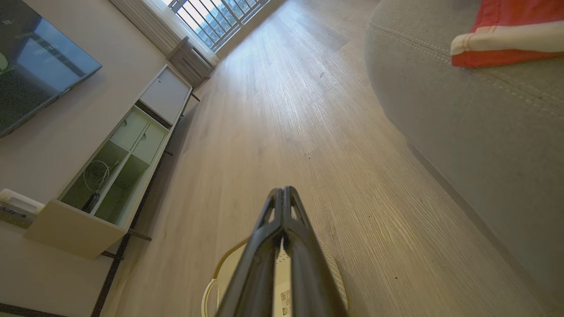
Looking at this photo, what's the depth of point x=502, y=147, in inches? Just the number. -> 6.8
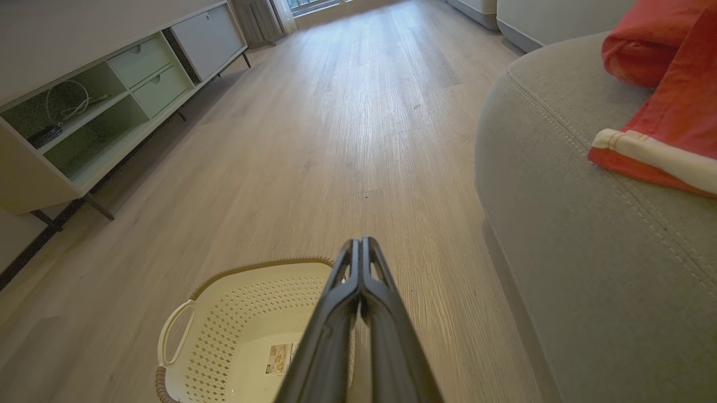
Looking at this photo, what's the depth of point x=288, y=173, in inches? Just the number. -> 40.4
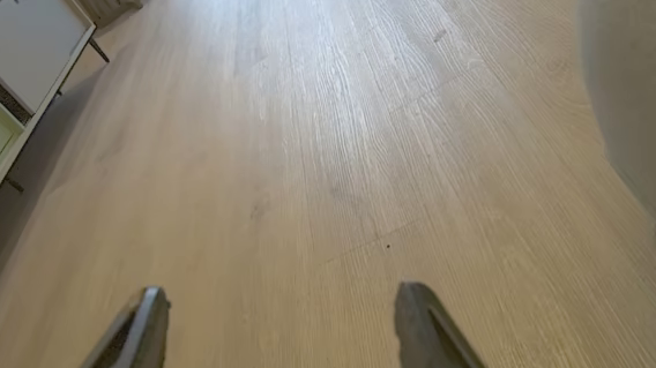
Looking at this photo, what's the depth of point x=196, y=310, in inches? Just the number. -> 37.4
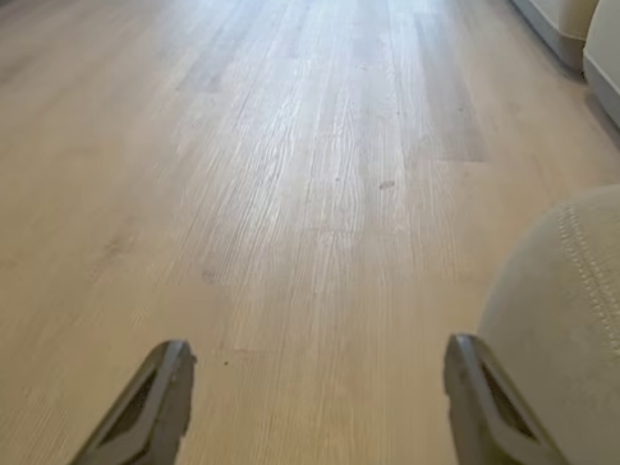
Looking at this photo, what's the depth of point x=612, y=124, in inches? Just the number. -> 57.5
